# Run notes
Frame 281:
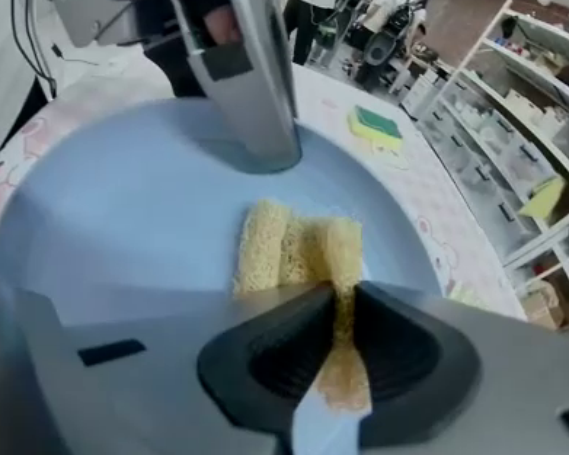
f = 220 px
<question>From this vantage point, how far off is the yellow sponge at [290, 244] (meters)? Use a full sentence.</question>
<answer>By my estimate, the yellow sponge at [290, 244] is 0.130 m from the camera.</answer>
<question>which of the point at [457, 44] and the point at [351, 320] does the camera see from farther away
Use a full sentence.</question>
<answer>Comparing the point at [457, 44] with the point at [351, 320], the object at greater depth is the point at [457, 44].</answer>
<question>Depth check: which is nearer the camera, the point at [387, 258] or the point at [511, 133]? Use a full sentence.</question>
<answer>In this photo, of the point at [387, 258] and the point at [511, 133], the one closer to the camera is the point at [387, 258].</answer>
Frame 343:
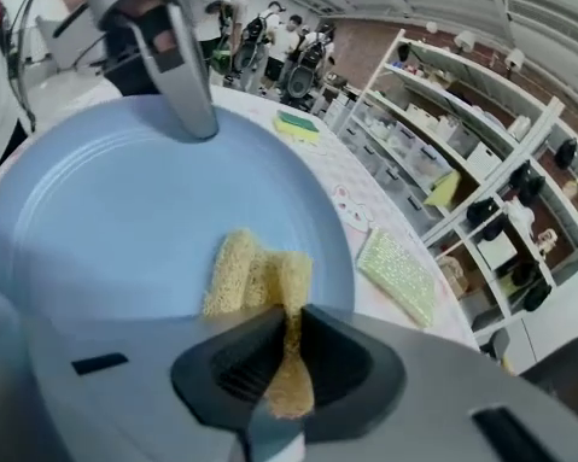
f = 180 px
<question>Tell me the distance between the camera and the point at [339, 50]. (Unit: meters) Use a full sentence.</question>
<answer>Relative to the camera, the point at [339, 50] sits at a depth of 2.996 m.</answer>
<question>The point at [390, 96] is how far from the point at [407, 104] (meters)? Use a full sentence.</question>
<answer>The point at [390, 96] lies at a distance from the point at [407, 104] of about 0.242 m.</answer>
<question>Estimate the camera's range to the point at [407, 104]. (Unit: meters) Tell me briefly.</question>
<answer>The point at [407, 104] sits 1.685 m from the camera.</answer>
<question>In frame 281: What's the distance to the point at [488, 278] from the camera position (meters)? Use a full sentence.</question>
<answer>The range from the camera to the point at [488, 278] is 0.226 m.</answer>
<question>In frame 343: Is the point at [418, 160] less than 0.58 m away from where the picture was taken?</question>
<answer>Nope</answer>
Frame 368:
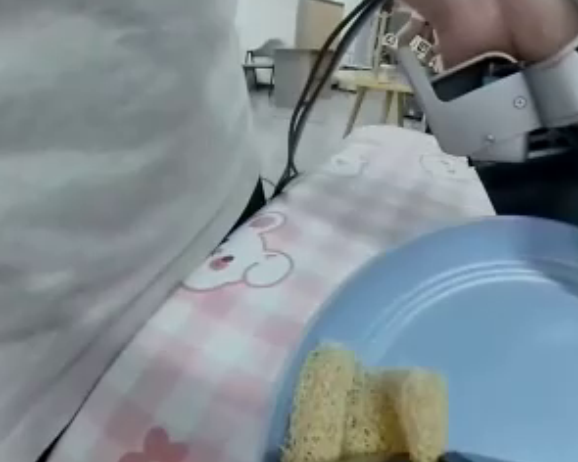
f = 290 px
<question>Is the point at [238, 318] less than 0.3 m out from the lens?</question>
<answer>Yep</answer>
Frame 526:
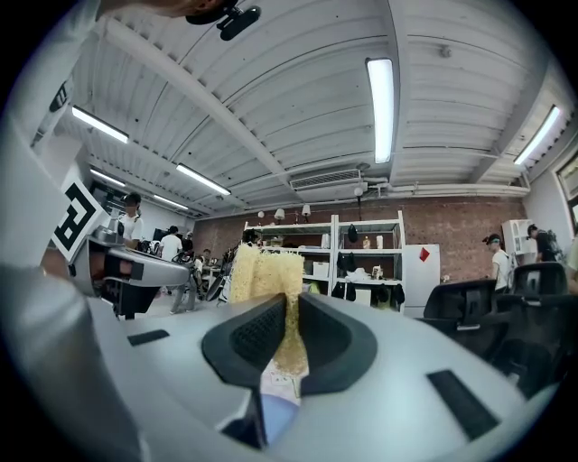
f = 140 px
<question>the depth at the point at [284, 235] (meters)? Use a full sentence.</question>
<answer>The point at [284, 235] has a depth from the camera of 3.070 m.</answer>
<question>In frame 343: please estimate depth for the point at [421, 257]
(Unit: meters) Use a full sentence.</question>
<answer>Along the camera's viewing axis, the point at [421, 257] is 0.272 m out.</answer>
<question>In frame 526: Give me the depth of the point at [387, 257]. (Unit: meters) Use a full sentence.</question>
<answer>The estimated depth of the point at [387, 257] from the camera is 2.019 m.</answer>
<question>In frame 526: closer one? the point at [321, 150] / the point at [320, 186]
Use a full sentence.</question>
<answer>Of the point at [321, 150] and the point at [320, 186], the lower depth value goes to the point at [321, 150].</answer>
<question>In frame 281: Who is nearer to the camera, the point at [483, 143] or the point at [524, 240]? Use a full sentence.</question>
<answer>Of the point at [524, 240] and the point at [483, 143], the one nearer the lens is the point at [524, 240].</answer>
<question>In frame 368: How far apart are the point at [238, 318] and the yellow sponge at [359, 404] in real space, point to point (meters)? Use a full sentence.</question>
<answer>Taking depth into account, the point at [238, 318] and the yellow sponge at [359, 404] are 0.104 m apart.</answer>
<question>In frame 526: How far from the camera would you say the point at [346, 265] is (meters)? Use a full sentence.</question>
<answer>The camera is separated from the point at [346, 265] by 1.759 m.</answer>
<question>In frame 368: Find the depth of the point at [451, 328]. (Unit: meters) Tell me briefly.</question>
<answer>The point at [451, 328] is at a depth of 0.120 m.</answer>
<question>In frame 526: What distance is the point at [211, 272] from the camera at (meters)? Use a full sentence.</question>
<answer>The estimated depth of the point at [211, 272] from the camera is 3.335 m.</answer>
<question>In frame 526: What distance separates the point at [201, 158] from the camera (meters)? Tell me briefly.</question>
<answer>The point at [201, 158] sits 2.187 m from the camera.</answer>
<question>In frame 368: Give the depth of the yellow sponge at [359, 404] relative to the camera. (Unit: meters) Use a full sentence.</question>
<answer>The picture puts the yellow sponge at [359, 404] at a depth of 0.102 m.</answer>
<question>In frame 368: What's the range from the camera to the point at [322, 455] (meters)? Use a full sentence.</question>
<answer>In camera coordinates, the point at [322, 455] has a depth of 0.094 m.</answer>
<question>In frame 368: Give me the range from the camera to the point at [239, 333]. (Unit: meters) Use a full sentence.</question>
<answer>The point at [239, 333] lies at roughly 0.179 m from the camera.</answer>
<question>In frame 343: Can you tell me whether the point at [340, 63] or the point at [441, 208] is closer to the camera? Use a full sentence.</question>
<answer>Between the point at [340, 63] and the point at [441, 208], the one closer to the camera is the point at [441, 208].</answer>
